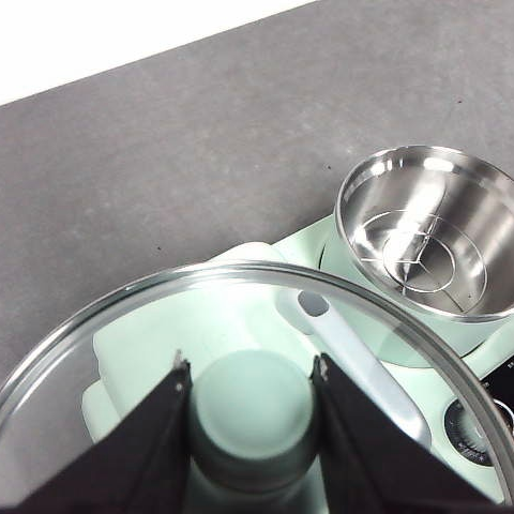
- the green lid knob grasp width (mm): 25
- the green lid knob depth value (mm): 97
